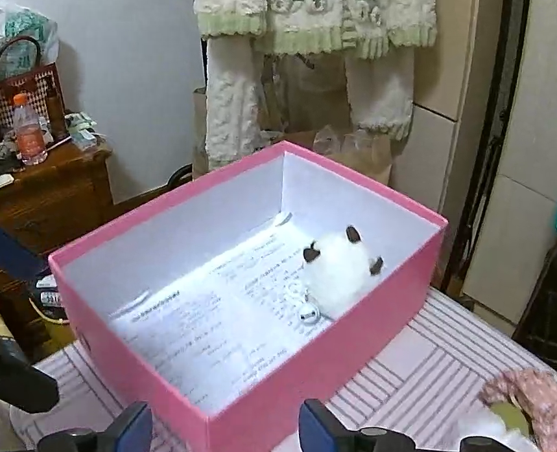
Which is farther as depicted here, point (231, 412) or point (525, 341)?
point (525, 341)

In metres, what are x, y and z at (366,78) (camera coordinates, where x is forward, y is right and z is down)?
(1.194, 0.230, -0.383)

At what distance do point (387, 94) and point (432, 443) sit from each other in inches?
39.89

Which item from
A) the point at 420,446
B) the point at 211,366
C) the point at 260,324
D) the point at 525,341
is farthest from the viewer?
the point at 525,341

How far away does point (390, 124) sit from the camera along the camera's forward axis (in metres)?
1.25

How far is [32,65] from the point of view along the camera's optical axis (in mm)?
1091

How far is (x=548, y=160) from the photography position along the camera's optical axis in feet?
3.06

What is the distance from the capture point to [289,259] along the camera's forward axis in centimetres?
51.7

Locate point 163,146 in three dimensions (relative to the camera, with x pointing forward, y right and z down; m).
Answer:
(1.609, -0.387, -0.278)

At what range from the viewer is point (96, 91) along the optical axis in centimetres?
136.1

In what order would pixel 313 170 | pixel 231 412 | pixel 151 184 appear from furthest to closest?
pixel 151 184 → pixel 313 170 → pixel 231 412

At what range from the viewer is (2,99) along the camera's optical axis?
1.04 m

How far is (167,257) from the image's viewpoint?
0.45 m

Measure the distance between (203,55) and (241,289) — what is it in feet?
3.98

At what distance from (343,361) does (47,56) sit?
3.728 feet

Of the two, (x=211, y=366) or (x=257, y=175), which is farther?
(x=257, y=175)

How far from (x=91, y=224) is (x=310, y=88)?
2.485 feet

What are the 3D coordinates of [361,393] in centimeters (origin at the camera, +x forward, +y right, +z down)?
(38.6, 7.2, 13.9)

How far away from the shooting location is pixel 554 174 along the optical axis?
3.065ft

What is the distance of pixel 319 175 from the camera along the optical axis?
50.0 centimetres

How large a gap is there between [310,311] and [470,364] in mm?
161

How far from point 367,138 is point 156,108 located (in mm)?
718

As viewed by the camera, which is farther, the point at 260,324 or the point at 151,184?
the point at 151,184
